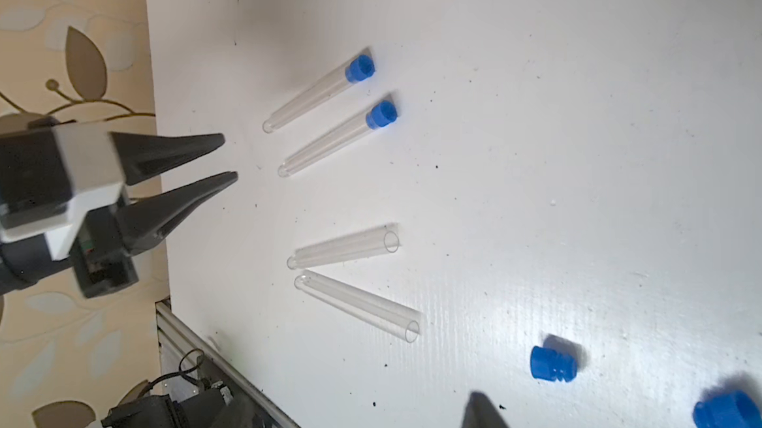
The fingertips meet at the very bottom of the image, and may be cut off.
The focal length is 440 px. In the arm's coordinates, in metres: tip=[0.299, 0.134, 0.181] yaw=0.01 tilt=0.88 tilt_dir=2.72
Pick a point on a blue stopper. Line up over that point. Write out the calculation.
Blue stopper: pixel (726, 416)
Going straight down, the gripper lands at: (622, 253)
Offset right in the picture ≈ 0.044 m
Offset up in the picture ≈ -0.052 m
Picture right, in the arm's axes = (cos(yaw), sin(yaw)) = (cos(0.01), sin(0.01)) = (1.000, 0.010)
Picture up, in the arm's axes = (-sin(yaw), cos(yaw)) = (-0.010, 1.000)
Move = offset right × picture right + offset up × picture up = 0.044 × (1.000, 0.010) + (-0.052) × (-0.010, 1.000) = (0.045, -0.052) m
Goal = tip + move = (0.299, 0.134) + (0.045, -0.052) = (0.344, 0.082) m
Distance to move = √(0.045² + (-0.052)²) = 0.069 m
Already lined up (within 0.02 m)? 0.069 ≥ 0.02, so no
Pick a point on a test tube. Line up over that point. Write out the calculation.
Test tube: pixel (356, 71)
Going straight down, the gripper lands at: (622, 253)
Offset right in the picture ≈ -0.175 m
Offset up in the picture ≈ 0.090 m
Picture right, in the arm's axes = (cos(yaw), sin(yaw)) = (cos(0.01), sin(0.01)) = (1.000, 0.010)
Picture up, in the arm's axes = (-sin(yaw), cos(yaw)) = (-0.010, 1.000)
Move = offset right × picture right + offset up × picture up = -0.175 × (1.000, 0.010) + 0.090 × (-0.010, 1.000) = (-0.176, 0.088) m
Goal = tip + move = (0.299, 0.134) + (-0.176, 0.088) = (0.123, 0.222) m
Distance to move = √((-0.176)² + 0.088²) = 0.197 m
Already lined up (within 0.02 m)? 0.197 ≥ 0.02, so no
